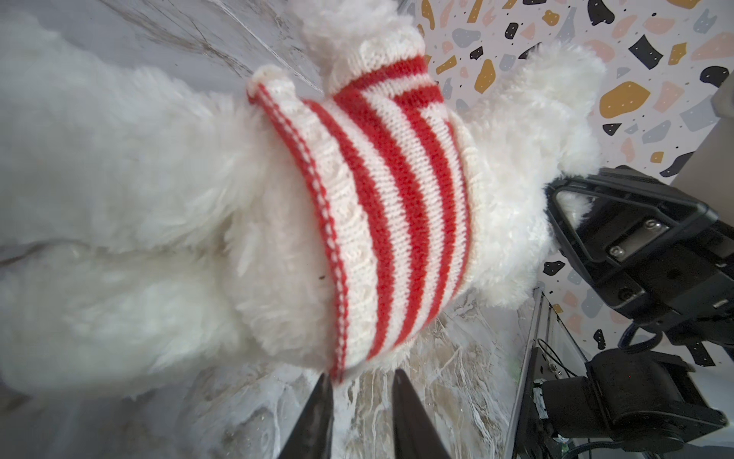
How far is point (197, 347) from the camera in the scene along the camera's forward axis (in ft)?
0.275

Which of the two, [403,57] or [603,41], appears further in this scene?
[603,41]

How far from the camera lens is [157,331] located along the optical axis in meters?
0.076

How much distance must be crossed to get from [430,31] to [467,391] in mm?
717

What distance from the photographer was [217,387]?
0.148 meters

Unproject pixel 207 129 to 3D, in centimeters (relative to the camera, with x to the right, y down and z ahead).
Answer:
(-4.4, -3.0, 7.3)

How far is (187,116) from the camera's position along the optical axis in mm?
72

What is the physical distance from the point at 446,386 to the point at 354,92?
10.75 inches

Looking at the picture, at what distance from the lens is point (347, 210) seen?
75 mm

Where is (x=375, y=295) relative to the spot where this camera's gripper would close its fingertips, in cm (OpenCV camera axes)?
(0.5, -3.5, -1.2)

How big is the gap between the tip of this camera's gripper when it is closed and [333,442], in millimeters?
112

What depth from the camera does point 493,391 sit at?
0.315 m

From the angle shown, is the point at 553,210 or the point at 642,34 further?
the point at 642,34

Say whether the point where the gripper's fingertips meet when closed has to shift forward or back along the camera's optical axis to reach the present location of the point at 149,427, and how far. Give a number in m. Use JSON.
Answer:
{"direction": "forward", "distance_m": 0.030}

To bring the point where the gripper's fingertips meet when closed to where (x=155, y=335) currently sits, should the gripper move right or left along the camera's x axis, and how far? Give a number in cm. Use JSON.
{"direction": "left", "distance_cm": 6.0}

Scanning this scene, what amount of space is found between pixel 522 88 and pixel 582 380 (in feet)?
1.173

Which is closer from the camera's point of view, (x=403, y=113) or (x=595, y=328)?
(x=403, y=113)

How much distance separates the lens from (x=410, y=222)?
0.085m

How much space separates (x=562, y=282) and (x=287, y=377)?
2.173 ft

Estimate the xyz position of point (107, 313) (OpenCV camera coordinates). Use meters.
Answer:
(-0.070, 0.018, 0.070)

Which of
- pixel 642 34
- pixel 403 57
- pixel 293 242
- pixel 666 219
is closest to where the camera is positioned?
pixel 293 242

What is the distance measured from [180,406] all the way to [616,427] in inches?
15.98

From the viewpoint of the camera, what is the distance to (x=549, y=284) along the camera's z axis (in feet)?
1.994

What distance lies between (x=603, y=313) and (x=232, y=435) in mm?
737

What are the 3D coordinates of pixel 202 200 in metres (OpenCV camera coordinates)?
(-0.045, -0.011, 0.073)

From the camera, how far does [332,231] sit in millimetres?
74

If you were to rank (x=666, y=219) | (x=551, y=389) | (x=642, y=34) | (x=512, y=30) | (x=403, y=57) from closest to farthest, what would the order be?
(x=403, y=57)
(x=666, y=219)
(x=551, y=389)
(x=642, y=34)
(x=512, y=30)
